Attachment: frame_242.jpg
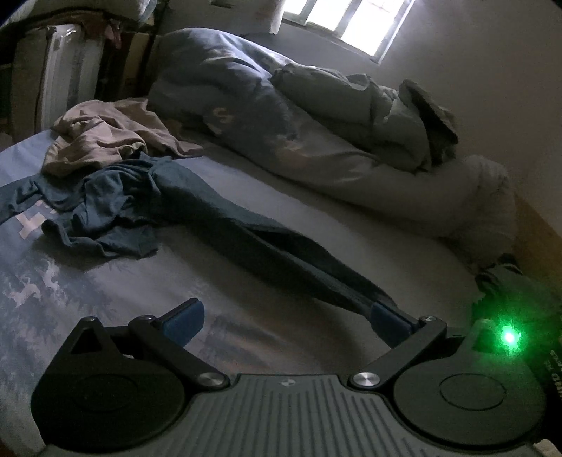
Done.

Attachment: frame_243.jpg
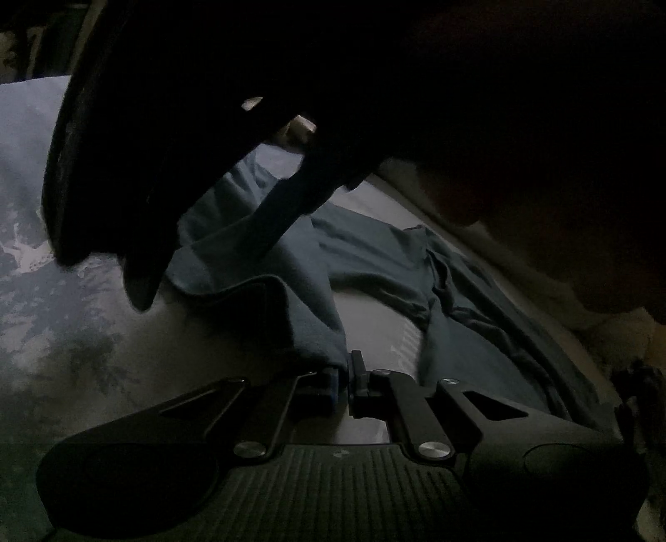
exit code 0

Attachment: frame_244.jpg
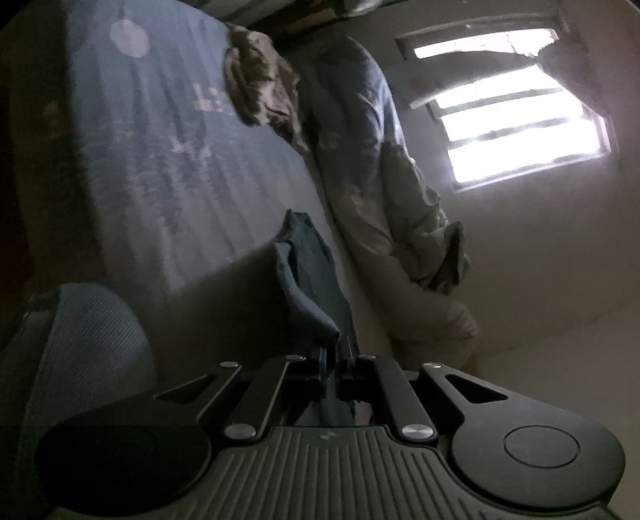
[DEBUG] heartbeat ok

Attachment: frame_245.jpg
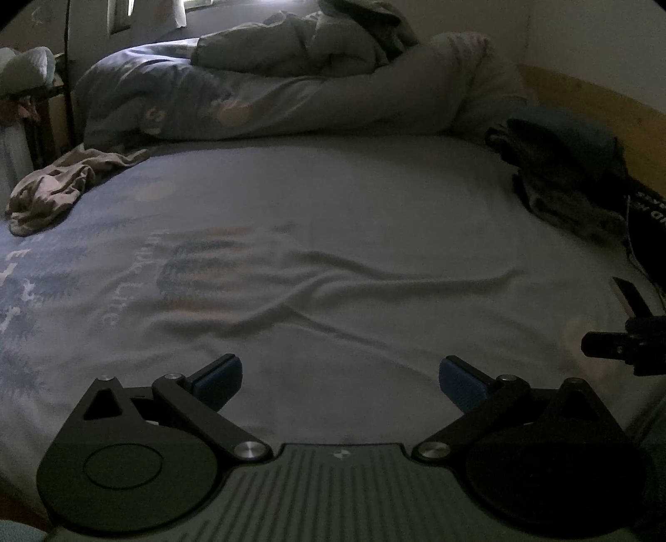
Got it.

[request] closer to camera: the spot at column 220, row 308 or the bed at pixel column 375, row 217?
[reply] The spot at column 220, row 308.
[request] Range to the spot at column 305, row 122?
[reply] About 26.6 inches.
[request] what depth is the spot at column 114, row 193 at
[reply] About 17.4 inches.
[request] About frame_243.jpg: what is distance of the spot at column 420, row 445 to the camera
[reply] About 2.5 inches.
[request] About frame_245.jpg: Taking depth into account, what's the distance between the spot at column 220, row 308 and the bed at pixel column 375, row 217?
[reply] About 9.5 inches.
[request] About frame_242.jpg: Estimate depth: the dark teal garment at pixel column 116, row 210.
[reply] About 12.6 inches.
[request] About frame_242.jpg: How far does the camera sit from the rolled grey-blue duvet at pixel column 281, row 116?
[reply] About 24.4 inches.
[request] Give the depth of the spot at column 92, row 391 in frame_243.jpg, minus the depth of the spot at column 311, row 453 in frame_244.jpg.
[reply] 1.4 inches.
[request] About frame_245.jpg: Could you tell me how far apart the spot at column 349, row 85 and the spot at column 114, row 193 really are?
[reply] About 23.1 inches.
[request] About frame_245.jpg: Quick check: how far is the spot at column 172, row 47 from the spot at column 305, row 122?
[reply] About 21.9 inches.
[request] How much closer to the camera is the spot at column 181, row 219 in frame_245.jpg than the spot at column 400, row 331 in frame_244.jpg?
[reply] 32.3 inches.
